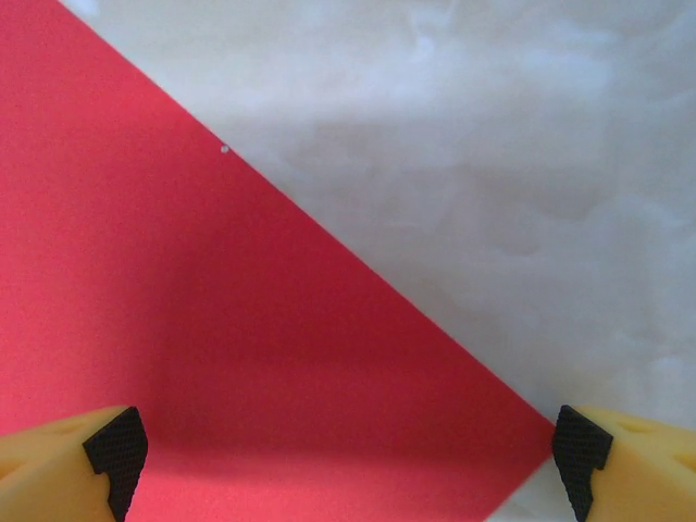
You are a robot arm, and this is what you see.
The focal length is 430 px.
Operator: how far away is the spot at [145, 287] from the camera in this shot
No need to be exact.
Robot: 103 mm
Operator: Compute the depth of the spot at [160, 208] in camera coordinates. No need to be exact.
Robot: 102 mm
Operator: how far away is the spot at [578, 168] from the camera in this shot
No need to be exact.
Robot: 91 mm
